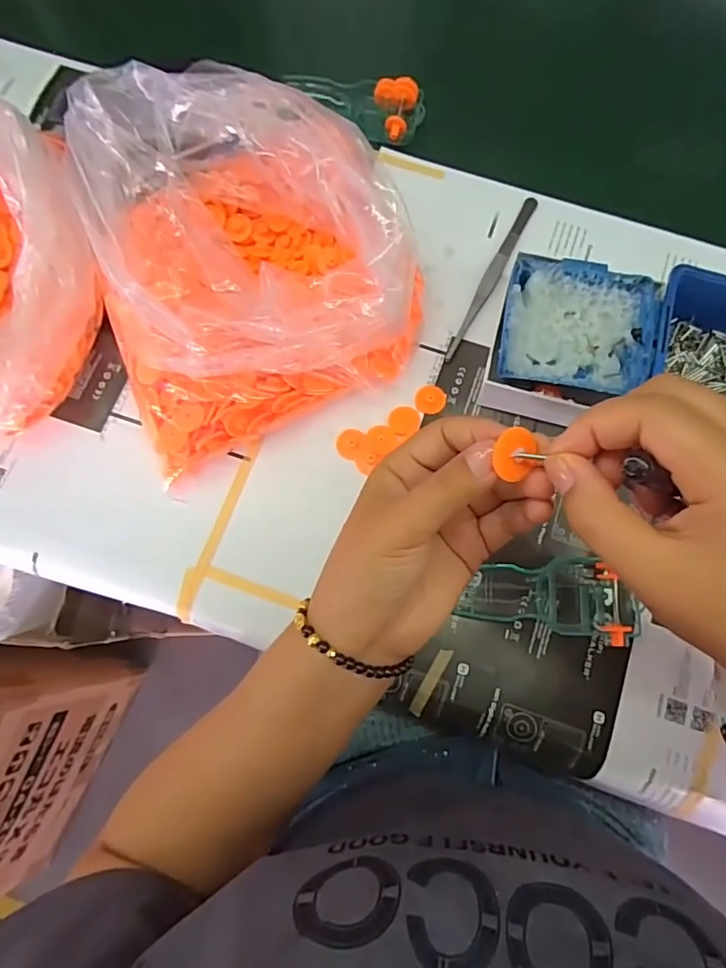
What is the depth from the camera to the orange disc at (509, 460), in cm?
21.8
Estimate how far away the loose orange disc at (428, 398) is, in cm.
38.3
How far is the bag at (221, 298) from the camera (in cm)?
35.7
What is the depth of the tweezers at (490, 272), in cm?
40.3
